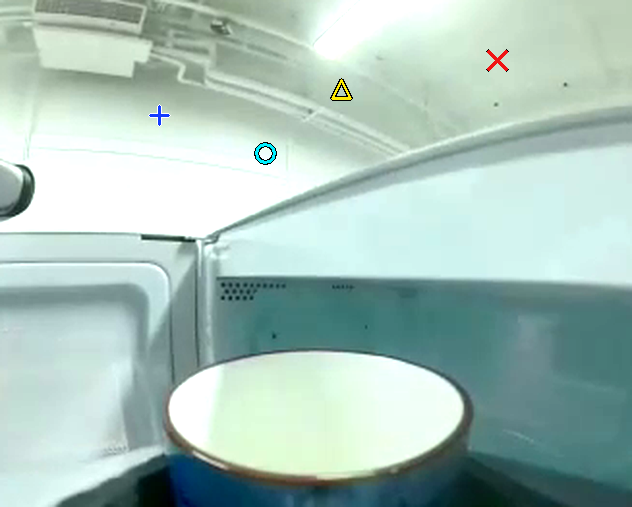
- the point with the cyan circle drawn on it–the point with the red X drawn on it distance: 318 cm.
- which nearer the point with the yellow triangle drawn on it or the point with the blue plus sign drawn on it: The point with the blue plus sign drawn on it.
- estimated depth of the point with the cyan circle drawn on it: 344 cm.
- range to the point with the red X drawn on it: 315 cm.
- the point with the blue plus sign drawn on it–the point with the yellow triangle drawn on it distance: 232 cm.
